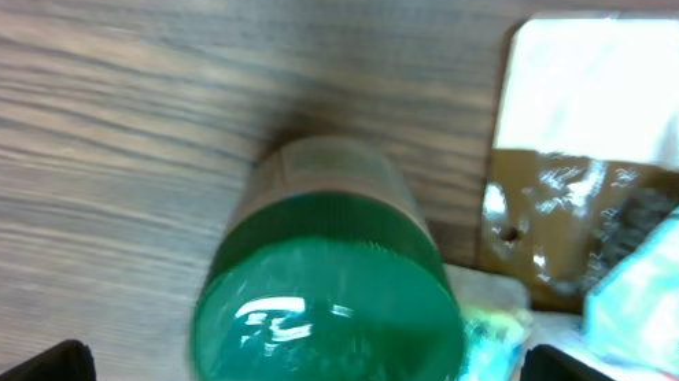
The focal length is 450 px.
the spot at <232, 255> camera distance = 98 mm.
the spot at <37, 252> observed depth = 185 mm.
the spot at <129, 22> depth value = 152 mm.
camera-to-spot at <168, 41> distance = 155 mm.
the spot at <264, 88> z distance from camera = 162 mm.
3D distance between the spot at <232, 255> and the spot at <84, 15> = 113 mm.
